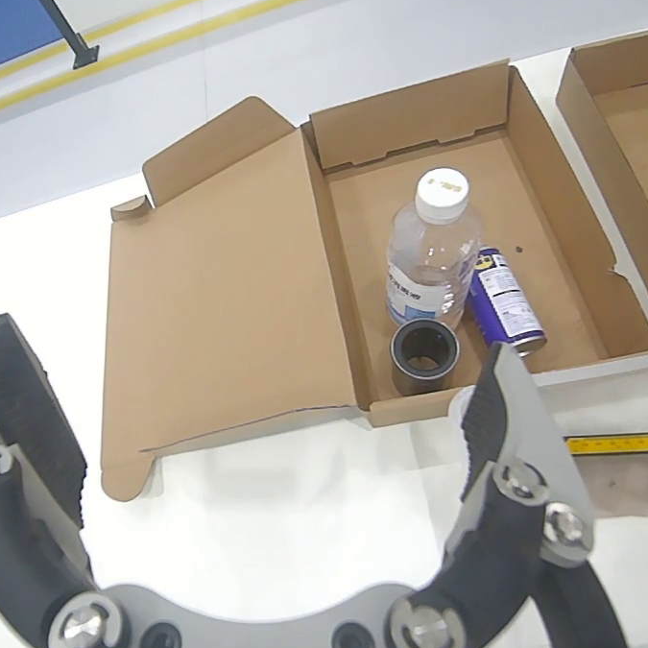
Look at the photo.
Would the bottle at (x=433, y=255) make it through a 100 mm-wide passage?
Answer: yep
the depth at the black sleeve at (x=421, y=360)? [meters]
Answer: around 0.372 m
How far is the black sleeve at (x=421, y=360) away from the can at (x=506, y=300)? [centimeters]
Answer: around 8.7 cm
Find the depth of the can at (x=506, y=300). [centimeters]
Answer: around 37.4 cm
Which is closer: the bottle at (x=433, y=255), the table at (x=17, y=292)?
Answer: the bottle
